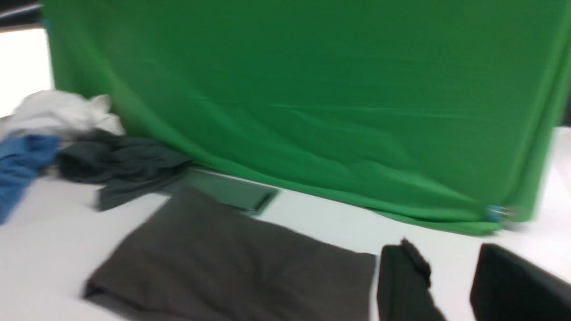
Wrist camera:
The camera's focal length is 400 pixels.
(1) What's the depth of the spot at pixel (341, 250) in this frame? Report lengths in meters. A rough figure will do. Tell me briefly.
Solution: The camera sees the spot at pixel (341, 250) at a depth of 0.60 m.
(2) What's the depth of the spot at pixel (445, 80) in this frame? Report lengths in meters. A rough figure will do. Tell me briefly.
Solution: The camera sees the spot at pixel (445, 80) at a depth of 0.63 m.
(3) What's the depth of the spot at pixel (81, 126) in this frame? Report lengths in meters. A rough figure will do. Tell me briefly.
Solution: The camera sees the spot at pixel (81, 126) at a depth of 0.86 m.
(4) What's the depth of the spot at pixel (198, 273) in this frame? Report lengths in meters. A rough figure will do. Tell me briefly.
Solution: The camera sees the spot at pixel (198, 273) at a depth of 0.54 m.
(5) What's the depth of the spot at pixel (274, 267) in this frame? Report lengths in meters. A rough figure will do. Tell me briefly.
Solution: The camera sees the spot at pixel (274, 267) at a depth of 0.57 m.
